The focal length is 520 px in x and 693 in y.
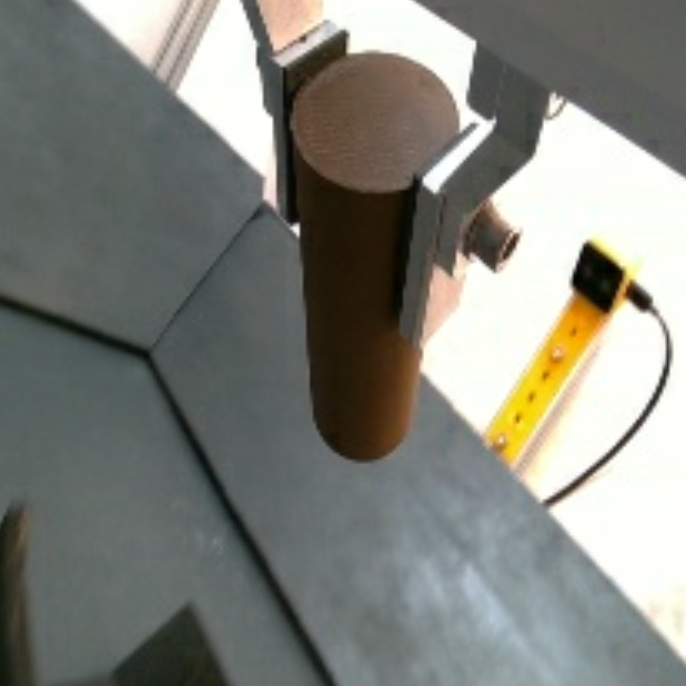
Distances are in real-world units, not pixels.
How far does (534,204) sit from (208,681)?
48.4 centimetres

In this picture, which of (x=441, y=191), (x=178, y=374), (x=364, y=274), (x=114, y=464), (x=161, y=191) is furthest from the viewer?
(x=161, y=191)

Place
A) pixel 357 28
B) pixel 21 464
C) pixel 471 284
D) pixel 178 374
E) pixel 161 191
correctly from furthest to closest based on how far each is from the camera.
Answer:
pixel 357 28 → pixel 471 284 → pixel 161 191 → pixel 178 374 → pixel 21 464

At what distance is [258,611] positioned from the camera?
0.341 meters

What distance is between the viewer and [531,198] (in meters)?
0.566

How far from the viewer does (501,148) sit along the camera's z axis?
0.337 ft

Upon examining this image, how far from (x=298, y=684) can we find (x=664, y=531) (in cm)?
29.6

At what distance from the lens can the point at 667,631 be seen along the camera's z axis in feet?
1.242

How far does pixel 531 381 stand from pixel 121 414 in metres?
0.363

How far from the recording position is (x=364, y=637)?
34.4 cm

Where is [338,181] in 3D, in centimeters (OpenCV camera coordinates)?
(-0.1, -2.6, 11.3)

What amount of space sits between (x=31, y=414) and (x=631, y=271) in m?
0.463

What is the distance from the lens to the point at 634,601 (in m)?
0.396

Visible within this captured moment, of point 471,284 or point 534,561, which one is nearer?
point 534,561

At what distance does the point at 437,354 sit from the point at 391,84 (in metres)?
0.476

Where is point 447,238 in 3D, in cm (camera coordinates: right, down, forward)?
(2.2, -1.6, 10.9)

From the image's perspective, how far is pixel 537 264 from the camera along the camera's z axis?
1.805 feet

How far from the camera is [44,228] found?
0.402 m

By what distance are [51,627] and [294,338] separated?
306 mm

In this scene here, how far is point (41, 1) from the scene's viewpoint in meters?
0.412

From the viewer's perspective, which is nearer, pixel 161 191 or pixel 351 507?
pixel 351 507

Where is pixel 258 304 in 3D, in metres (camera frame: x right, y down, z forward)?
(-0.086, -0.029, 0.527)

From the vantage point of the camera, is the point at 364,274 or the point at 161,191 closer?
the point at 364,274
